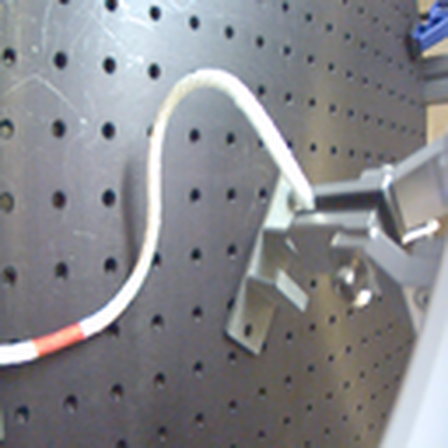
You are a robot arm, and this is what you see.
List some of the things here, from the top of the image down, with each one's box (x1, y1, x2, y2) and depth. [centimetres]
1. blue plastic object: [413, 0, 448, 52]; 33.1 cm
2. metal bracket: [424, 56, 448, 105]; 37.2 cm
3. metal bracket: [228, 178, 308, 354]; 20.8 cm

